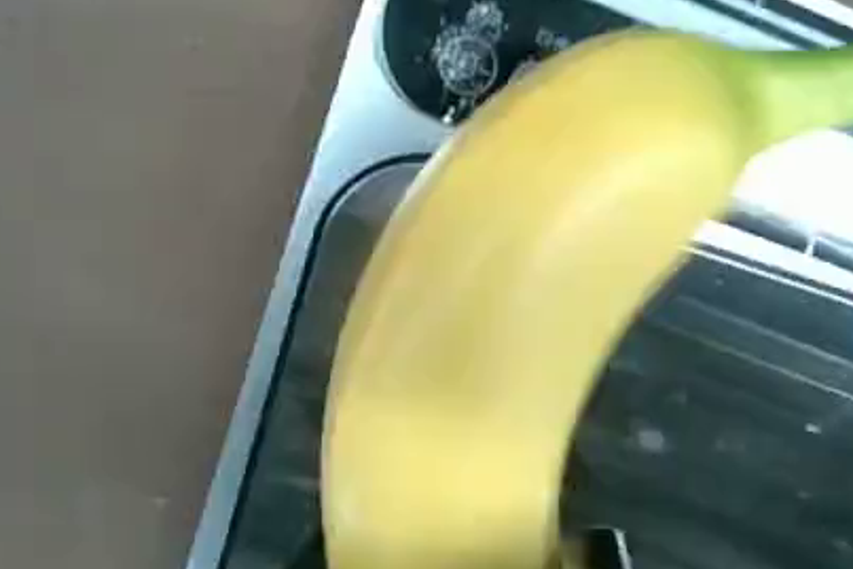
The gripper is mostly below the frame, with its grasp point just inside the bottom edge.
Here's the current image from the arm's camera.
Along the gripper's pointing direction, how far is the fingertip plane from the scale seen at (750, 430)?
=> ~0.03 m
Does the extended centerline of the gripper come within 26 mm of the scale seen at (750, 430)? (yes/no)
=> No
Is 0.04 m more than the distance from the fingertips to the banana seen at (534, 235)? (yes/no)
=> No
